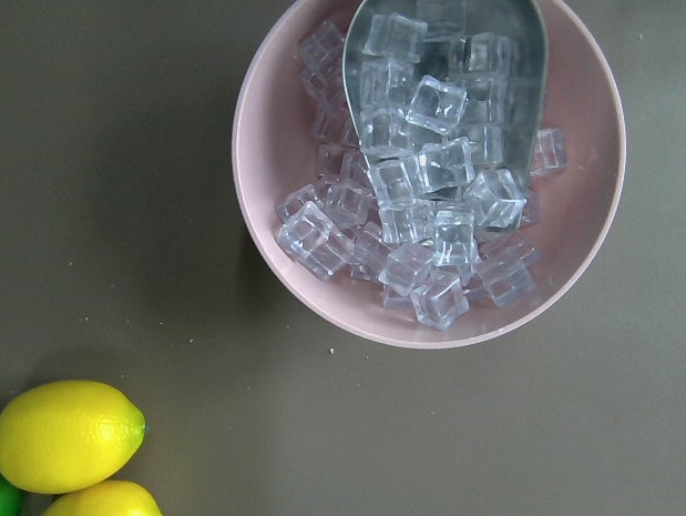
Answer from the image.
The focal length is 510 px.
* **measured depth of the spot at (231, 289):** 359 millimetres
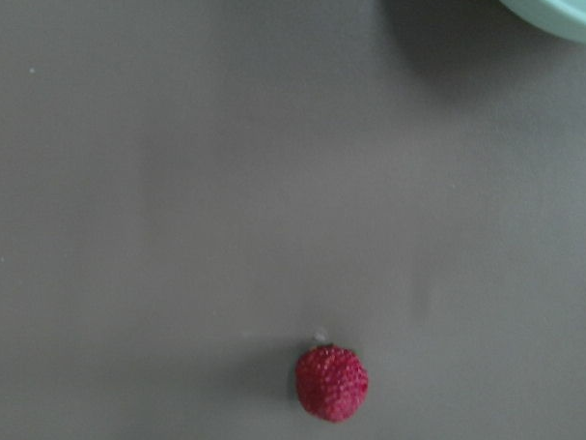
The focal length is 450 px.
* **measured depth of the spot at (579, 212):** 194 millimetres
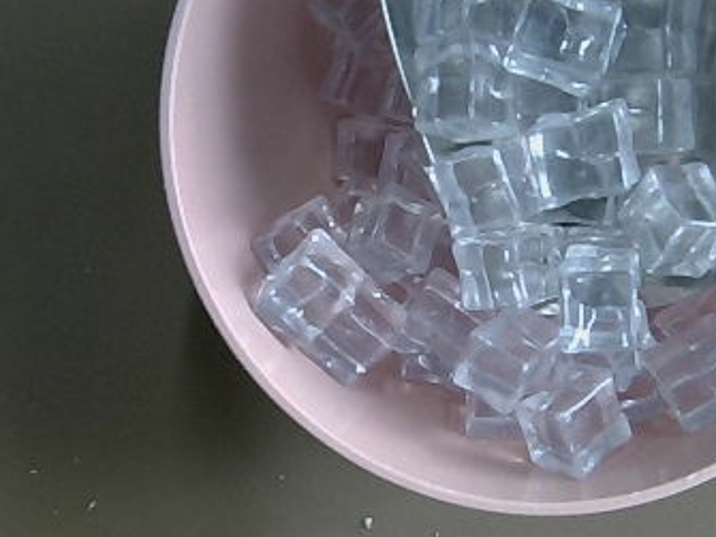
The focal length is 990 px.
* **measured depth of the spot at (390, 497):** 353 millimetres
